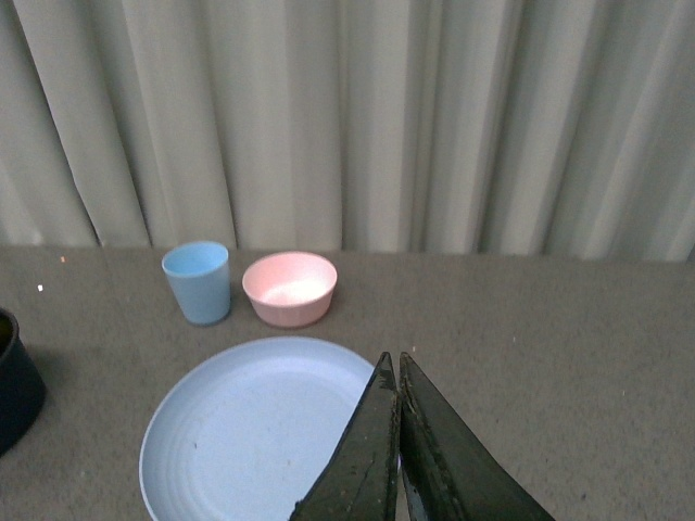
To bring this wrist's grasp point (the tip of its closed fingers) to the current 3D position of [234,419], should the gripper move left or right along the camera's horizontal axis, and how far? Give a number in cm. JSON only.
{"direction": "left", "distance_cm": 11.6}

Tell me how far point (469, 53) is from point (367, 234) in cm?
29.9

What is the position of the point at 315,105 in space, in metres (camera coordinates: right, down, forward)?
(-0.044, -0.217, 0.584)

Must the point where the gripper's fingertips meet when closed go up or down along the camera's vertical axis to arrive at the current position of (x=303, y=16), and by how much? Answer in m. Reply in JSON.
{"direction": "up", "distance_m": 0.326}

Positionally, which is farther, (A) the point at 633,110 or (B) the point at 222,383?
(A) the point at 633,110

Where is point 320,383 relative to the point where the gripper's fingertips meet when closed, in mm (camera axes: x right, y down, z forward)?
(-36, 99, 344)

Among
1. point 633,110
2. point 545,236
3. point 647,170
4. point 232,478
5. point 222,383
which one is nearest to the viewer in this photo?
point 232,478

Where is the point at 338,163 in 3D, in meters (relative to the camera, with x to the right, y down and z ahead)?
(-0.014, -0.153, 0.644)

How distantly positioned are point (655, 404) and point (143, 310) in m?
0.603

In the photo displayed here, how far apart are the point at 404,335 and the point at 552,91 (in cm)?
37.9

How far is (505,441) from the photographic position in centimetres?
39.7

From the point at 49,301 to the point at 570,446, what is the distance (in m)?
0.656

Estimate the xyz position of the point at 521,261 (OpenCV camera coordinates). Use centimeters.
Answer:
(27.4, -0.8, 68.0)

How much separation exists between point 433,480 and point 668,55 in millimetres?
665

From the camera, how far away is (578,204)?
675mm

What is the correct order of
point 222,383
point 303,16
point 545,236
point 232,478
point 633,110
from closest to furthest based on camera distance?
point 232,478
point 222,383
point 303,16
point 633,110
point 545,236

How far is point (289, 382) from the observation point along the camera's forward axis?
0.447 metres

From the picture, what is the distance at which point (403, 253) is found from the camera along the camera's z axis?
2.293ft

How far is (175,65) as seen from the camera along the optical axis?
548 mm

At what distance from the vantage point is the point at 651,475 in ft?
1.212

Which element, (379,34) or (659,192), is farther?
(659,192)

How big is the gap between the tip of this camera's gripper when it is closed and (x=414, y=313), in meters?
0.472

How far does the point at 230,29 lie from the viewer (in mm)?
544

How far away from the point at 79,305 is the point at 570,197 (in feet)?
2.414

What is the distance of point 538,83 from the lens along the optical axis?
0.577 m

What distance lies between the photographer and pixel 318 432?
0.393m

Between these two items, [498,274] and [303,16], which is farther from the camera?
[498,274]
